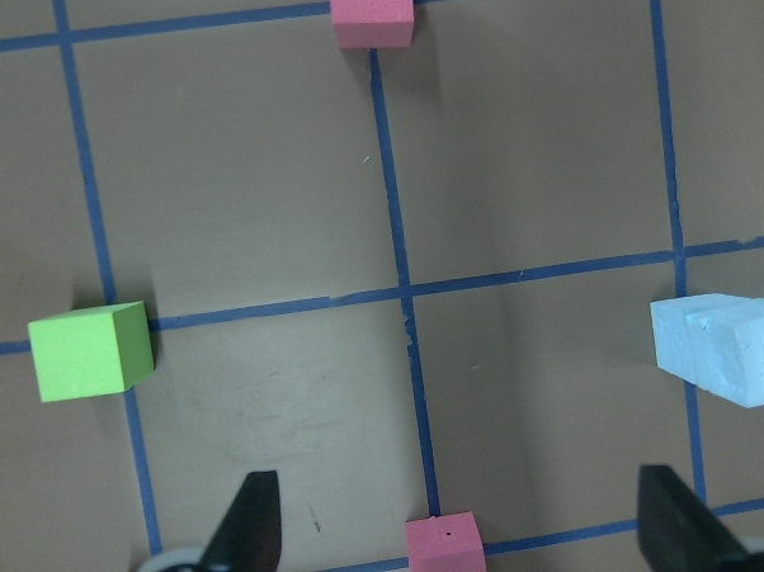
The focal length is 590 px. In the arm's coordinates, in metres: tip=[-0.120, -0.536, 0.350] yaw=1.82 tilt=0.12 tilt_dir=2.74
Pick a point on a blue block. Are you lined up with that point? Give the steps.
Blue block: at (743, 349)
Where the gripper would land: (398, 329)
Gap right in the image ≈ 0.236 m
Gap up in the image ≈ -0.008 m
Image right, in the arm's axes = (cos(yaw), sin(yaw)) = (cos(1.82), sin(1.82)) = (-0.247, 0.969)
Image up, in the arm's axes = (-sin(yaw), cos(yaw)) = (-0.969, -0.247)
Move = gap right · image right + gap up · image up = 0.236 · (-0.247, 0.969) + (-0.008) · (-0.969, -0.247) = (-0.051, 0.231) m
Target = tip + move = (-0.120, -0.536) + (-0.051, 0.231) = (-0.171, -0.305) m
Length of the move = √((-0.051)² + 0.231²) = 0.237 m
Lined up (within 0.02 m)? 0.237 ≥ 0.02, so no
